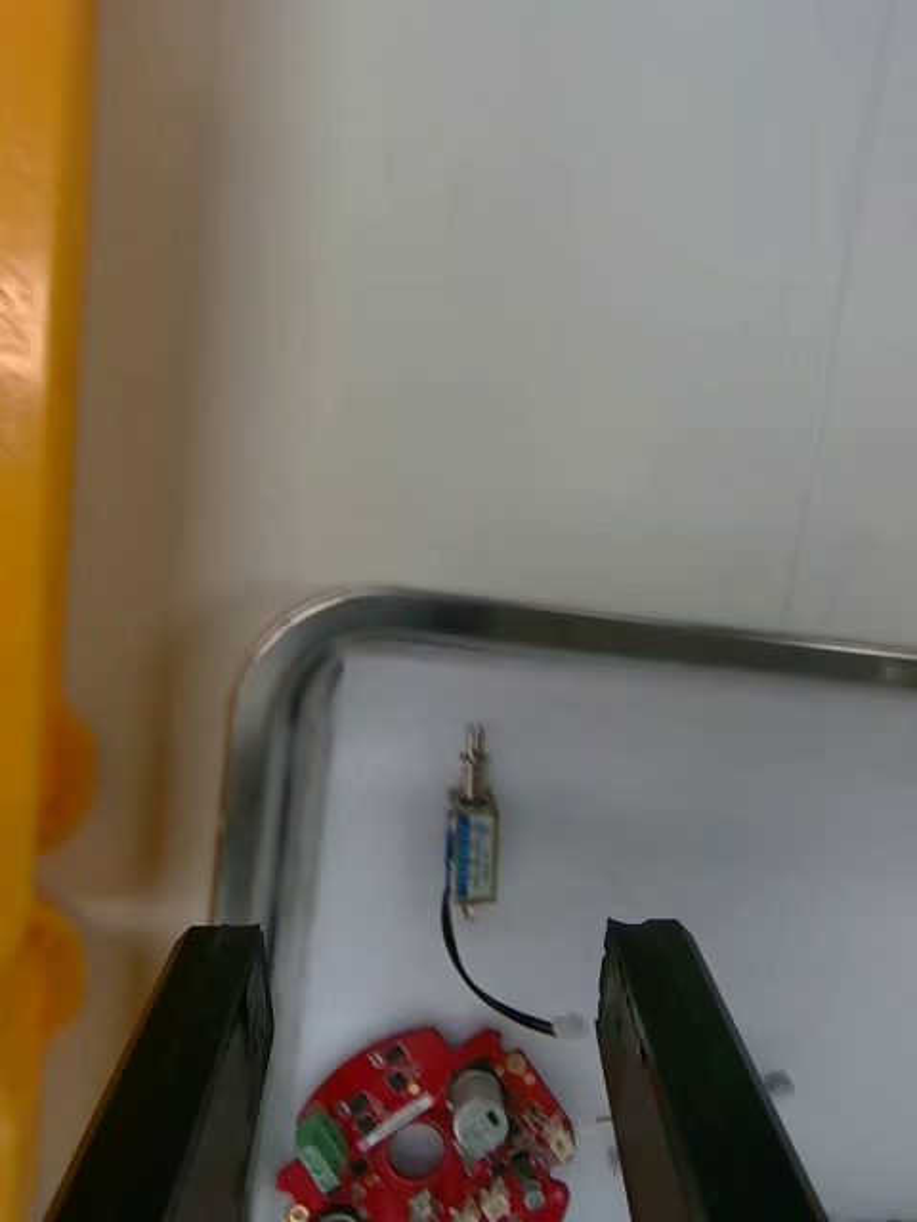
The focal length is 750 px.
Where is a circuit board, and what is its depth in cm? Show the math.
Position in the image: (423, 1146)
Edge pixels: (298, 1124), (570, 1124)
Apparent span = 570 - 298 = 272 px
Physical span ≈ 8.7 cm
Depth = focal length * physical span / apparent span = 750 * 8.7 / 272 = 24.0 cm
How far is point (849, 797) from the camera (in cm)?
25.1
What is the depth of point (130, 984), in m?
0.23
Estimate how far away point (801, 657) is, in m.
0.21
